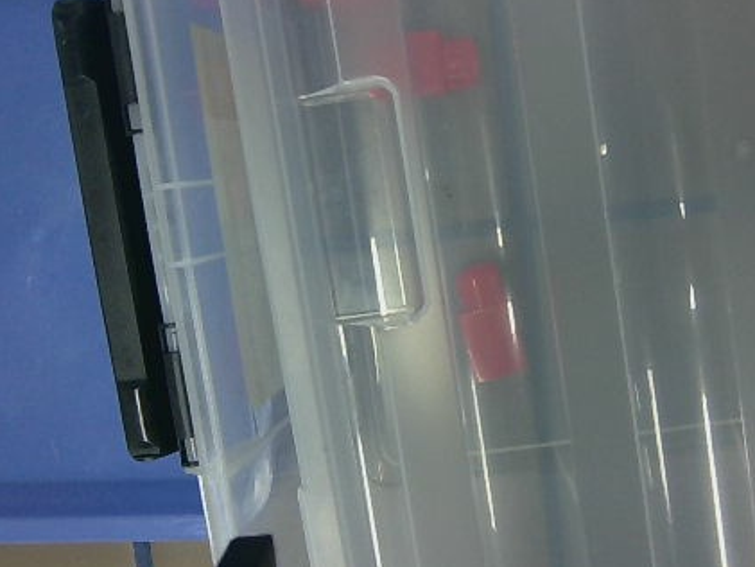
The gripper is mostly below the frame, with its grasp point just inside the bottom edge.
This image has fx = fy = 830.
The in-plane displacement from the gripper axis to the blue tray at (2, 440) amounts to 27.6 centimeters left and 8.6 centimeters down.
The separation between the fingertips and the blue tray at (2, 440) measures 41.9 centimeters.
